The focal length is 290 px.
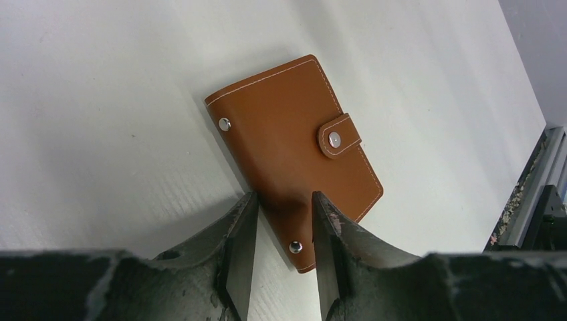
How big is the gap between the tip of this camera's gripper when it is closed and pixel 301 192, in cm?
1.3

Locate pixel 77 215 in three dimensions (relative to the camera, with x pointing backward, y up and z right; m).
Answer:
(-0.110, -0.021, -0.081)

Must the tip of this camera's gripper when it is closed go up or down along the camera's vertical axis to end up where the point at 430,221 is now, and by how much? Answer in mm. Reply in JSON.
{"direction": "down", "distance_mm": 32}

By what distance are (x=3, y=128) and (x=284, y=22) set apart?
15.5 cm

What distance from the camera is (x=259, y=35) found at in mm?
177

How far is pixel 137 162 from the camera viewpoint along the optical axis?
12.6 centimetres

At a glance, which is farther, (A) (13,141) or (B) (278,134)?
(B) (278,134)

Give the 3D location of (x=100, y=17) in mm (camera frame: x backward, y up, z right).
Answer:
(-128, 65, -84)

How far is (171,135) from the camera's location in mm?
136

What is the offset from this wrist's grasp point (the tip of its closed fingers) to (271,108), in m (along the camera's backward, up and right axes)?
(-0.006, 0.047, -0.007)

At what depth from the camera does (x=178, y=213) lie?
0.431 ft

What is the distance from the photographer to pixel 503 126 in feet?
1.241

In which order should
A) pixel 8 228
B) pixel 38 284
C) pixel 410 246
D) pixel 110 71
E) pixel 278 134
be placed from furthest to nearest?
pixel 410 246
pixel 278 134
pixel 110 71
pixel 8 228
pixel 38 284

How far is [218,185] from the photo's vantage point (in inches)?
5.70

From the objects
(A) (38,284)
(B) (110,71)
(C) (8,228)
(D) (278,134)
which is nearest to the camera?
(A) (38,284)

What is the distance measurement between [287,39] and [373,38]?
0.315 feet

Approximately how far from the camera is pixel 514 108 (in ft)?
1.364

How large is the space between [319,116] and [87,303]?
6.09 inches

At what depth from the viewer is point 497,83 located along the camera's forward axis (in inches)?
15.52

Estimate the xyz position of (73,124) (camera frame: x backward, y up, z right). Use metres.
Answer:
(-0.115, 0.015, -0.086)

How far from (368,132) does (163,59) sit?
14.7cm

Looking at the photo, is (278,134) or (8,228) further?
(278,134)

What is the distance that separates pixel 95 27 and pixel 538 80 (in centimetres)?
69.3

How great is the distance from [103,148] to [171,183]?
0.101 feet

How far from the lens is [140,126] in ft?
0.424

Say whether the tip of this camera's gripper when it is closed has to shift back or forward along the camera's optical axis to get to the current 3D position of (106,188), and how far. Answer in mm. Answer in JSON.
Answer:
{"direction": "back", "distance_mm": 32}
